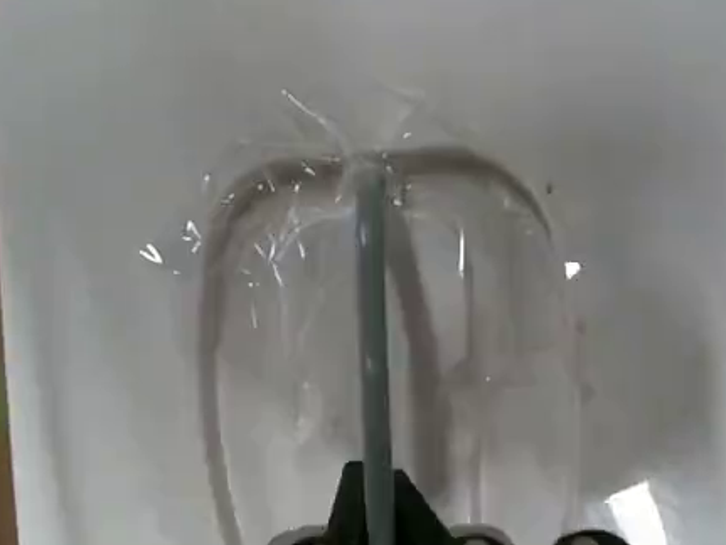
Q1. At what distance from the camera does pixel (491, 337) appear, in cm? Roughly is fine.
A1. 13 cm

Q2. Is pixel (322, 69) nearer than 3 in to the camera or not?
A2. No

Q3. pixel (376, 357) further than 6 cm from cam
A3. Yes

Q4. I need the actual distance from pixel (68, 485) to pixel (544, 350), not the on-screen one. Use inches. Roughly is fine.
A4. 5 in

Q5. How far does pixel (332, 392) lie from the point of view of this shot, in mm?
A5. 140 mm

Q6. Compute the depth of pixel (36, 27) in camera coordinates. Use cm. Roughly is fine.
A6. 17 cm

